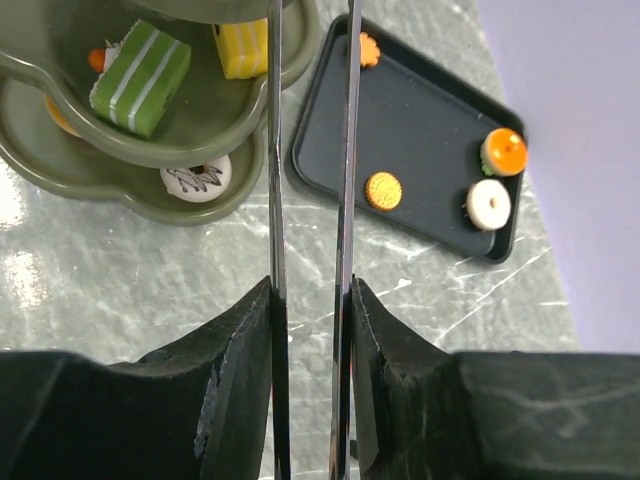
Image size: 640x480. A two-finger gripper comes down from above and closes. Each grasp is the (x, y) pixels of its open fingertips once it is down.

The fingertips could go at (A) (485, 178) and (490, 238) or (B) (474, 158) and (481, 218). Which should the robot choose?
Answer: A

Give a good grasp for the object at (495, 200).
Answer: [[470, 177], [487, 237]]

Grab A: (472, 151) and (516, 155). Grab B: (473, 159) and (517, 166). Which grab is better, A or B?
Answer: A

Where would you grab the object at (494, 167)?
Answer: [[484, 128], [506, 184]]

